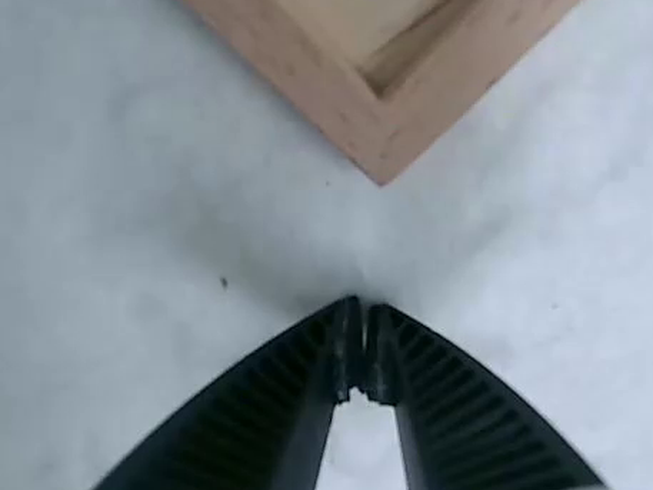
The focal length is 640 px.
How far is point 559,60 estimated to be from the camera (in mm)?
95

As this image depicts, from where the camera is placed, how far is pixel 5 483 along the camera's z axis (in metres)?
0.143

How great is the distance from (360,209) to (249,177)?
0.063ft

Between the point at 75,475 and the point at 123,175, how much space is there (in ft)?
0.226

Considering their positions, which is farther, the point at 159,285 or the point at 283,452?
the point at 159,285

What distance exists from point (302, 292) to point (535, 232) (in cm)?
4.2

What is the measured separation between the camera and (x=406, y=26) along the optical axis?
0.094m

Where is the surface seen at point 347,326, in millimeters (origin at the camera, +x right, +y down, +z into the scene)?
(4, 14, 110)

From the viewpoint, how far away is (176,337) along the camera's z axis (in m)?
0.123

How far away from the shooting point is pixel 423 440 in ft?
0.287

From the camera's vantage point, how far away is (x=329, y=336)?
0.359ft

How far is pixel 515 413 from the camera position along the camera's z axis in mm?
90

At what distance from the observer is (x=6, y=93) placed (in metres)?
0.106

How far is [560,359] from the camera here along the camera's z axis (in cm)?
11.6

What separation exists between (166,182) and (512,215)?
0.190 feet

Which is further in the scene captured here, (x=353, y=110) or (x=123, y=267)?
(x=123, y=267)

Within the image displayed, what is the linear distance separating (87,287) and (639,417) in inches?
4.15

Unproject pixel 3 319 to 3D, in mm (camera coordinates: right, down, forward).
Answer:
(-59, 14, 125)

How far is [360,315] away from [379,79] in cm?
4.2

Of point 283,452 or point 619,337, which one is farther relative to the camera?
point 619,337

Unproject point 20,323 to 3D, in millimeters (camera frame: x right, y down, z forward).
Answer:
(-56, 14, 125)
